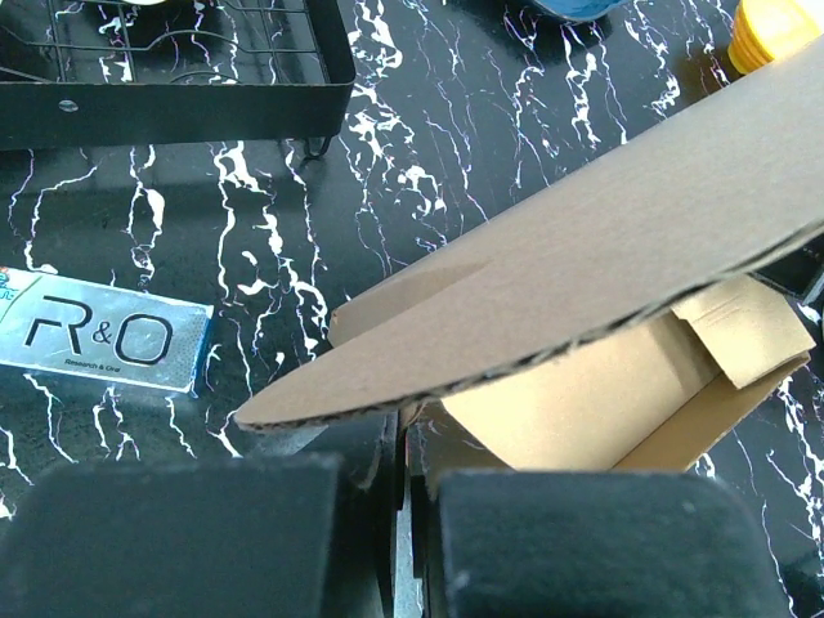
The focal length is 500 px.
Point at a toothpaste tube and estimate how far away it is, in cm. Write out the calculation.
Location: (72, 327)
Opposite edges: (92, 377), (106, 287)
Apparent size = sqrt((106 - 92)^2 + (377 - 287)^2) = 91 px
Real size ≈ 4.5 cm
Distance from the camera = focal length * real size / apparent size = 500 * 4.5 / 91 = 24.7 cm
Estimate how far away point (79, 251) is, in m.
0.286
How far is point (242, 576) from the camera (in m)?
0.033
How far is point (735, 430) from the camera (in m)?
0.415
